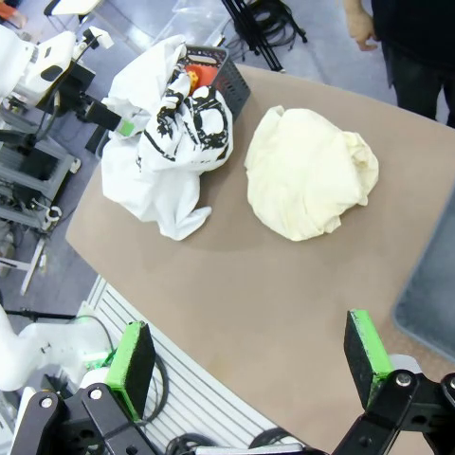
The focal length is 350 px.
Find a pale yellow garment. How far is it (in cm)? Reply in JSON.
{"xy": [312, 170], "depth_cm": 54.0}
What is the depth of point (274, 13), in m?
1.85
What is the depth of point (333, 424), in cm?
50.2
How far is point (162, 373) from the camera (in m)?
0.80
